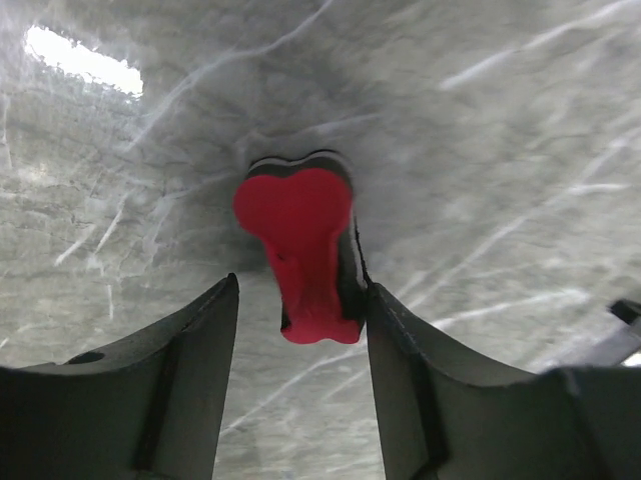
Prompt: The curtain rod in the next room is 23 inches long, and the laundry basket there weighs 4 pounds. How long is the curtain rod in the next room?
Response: The curtain rod is 23 inches long.

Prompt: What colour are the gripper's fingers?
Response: Black or dark grey

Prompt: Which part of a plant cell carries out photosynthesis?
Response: The chloroplast

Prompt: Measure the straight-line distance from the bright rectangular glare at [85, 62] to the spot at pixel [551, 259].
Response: 20.9 cm

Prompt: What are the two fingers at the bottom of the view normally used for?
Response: Gripping and picking up objects

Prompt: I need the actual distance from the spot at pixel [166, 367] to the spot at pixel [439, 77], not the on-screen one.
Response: 11.6 cm

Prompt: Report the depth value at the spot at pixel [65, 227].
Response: 13.5 cm

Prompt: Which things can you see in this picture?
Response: A small bone-shaped object, two gripper fingers, a marbled surface, and part of another object at the right edge.

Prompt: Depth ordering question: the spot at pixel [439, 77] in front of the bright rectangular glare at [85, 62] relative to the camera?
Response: no

